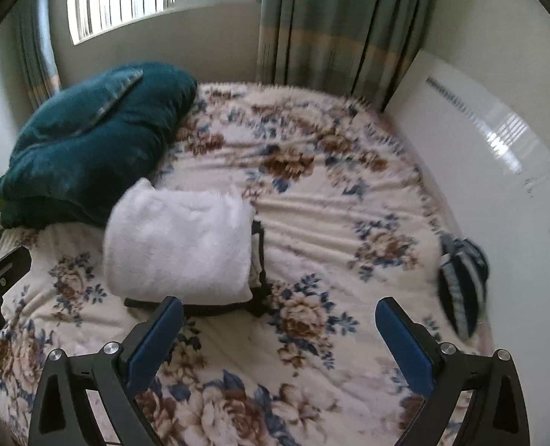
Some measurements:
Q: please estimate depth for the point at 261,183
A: 70.2 centimetres
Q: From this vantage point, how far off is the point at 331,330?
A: 49.4 centimetres
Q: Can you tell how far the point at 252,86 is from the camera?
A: 111.0 centimetres
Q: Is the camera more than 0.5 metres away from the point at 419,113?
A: yes
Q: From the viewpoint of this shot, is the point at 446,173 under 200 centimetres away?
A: yes
